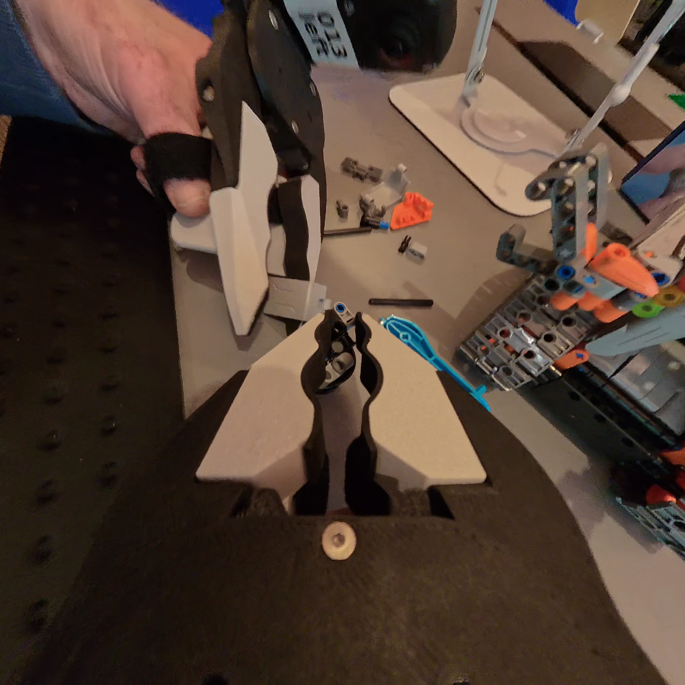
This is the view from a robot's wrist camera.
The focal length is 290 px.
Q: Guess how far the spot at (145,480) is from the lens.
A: In this image, the depth of the spot at (145,480) is roughly 62 mm.
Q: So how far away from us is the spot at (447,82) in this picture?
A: The distance from the camera to the spot at (447,82) is 352 mm.
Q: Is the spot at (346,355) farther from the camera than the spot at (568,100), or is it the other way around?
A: Of the spot at (346,355) and the spot at (568,100), the one sitting further away is the spot at (568,100).
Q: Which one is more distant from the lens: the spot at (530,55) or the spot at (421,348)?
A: For the spot at (530,55) versus the spot at (421,348), the deeper object is the spot at (530,55).
